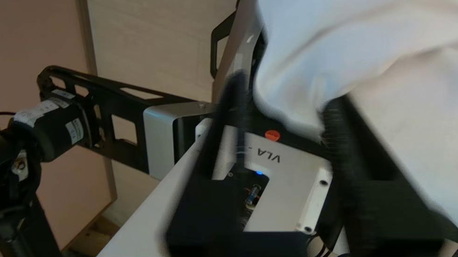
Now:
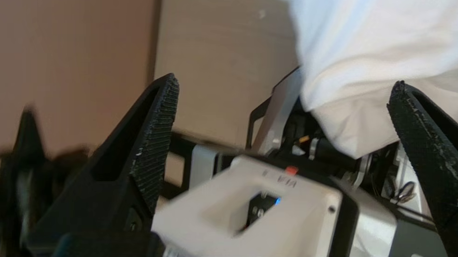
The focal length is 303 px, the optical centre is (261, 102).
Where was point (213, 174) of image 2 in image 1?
[174, 141]
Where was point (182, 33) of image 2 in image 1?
out of view
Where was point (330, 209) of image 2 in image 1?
[322, 182]
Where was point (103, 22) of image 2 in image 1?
out of view
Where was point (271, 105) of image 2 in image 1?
[236, 24]
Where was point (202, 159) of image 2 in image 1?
[156, 124]
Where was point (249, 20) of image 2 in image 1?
out of view
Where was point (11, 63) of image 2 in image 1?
out of view
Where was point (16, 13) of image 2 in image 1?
out of view
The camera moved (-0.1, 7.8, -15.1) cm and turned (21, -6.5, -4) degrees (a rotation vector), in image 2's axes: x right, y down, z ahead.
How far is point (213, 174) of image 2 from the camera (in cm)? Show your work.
Match in image 1: (174, 141)
Lens distortion: small
With the camera's turn undone = (174, 141) rotated by (-21, 6.5, 4) degrees = (196, 256)
Parallax in y = 256 − 174 = 82 px
Pixels from centre = 256 − 102 = 154 px
Depth = (focal length × move down − pixels from centre × move ahead) / parallax = (303 × 7.8 − 154 × (-15.1)) / 82 = (2363.4 − (-2325.4)) / 82 = 4688.8 / 82 = 57.2 cm
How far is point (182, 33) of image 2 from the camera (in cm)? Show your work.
Match in image 1: out of view, so can't triangulate
Estimated depth ≈ 134.4 cm
